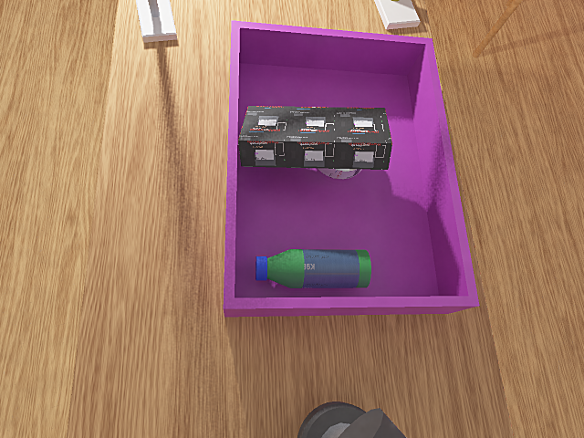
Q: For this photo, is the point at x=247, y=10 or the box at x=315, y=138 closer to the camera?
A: the box at x=315, y=138
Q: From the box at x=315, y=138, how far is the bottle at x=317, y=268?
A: 15.8 cm
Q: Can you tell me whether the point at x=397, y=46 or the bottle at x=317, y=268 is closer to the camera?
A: the bottle at x=317, y=268
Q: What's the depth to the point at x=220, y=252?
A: 54.4 cm
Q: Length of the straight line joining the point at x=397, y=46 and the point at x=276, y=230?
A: 33.4 cm
